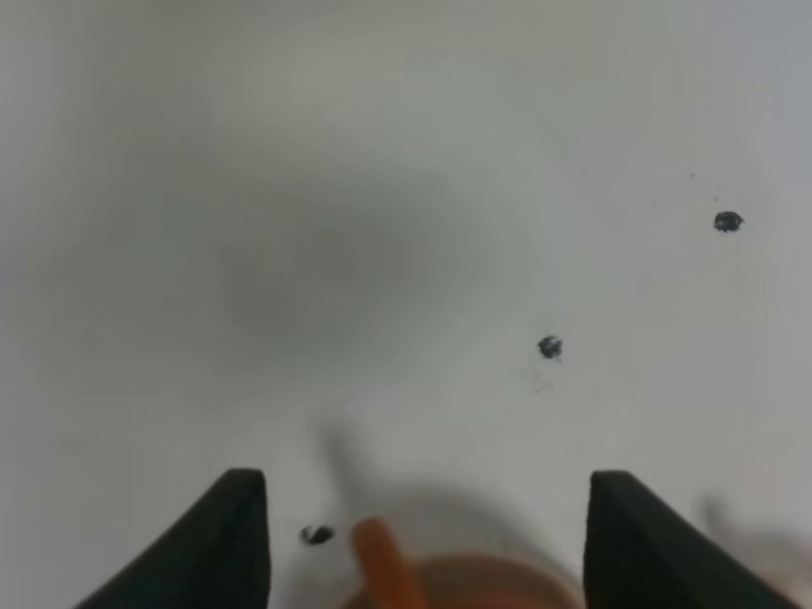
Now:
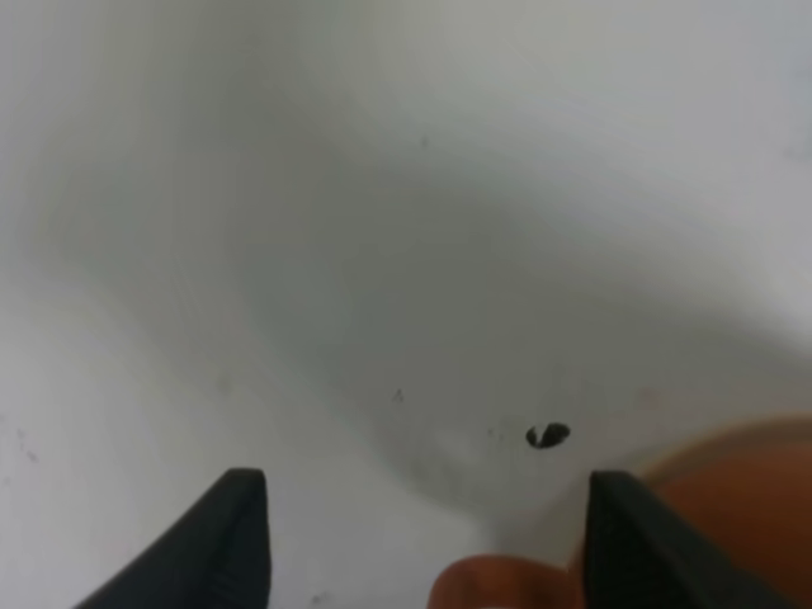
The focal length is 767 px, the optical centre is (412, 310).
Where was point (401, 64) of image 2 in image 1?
[276, 239]
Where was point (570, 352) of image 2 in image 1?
[350, 472]
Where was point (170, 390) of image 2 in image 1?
[18, 442]
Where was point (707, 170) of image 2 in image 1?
[466, 365]
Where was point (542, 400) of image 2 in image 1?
[322, 505]
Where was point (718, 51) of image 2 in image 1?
[487, 290]
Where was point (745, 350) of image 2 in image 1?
[468, 495]
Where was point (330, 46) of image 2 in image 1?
[227, 212]
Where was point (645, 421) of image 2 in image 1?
[391, 535]
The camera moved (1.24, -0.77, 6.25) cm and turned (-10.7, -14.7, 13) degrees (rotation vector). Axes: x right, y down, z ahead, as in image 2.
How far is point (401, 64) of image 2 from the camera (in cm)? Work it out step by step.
Same point in image 1: (276, 239)
Lens distortion: small
With the camera's turn undone = (276, 239) rotated by (10.7, 14.7, -13) degrees = (443, 104)
Shift in x = 443 − 401 = 42 px
Pixels from centre = 443 − 412 = 31 px
Depth = (focal length × move right − pixels from centre × move ahead) / shift = (767 × 1.24 − 31 × 6.25) / 42 = (951.08 − 193.75) / 42 = 757.33 / 42 = 18.0 cm
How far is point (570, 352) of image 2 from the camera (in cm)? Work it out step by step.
Same point in image 1: (350, 472)
Lens distortion: small
With the camera's turn undone = (350, 472) rotated by (10.7, 14.7, -13) degrees = (568, 316)
Shift in y = 316 − 352 = -36 px
Pixels from centre = 316 − 310 = 6 px
Depth = (focal length × move down − pixels from centre × move ahead) / shift = (767 × (-0.77) − 6 × 6.25) / (-36) = (-590.59 − 37.5) / (-36) = -628.09 / (-36) = 17.4 cm
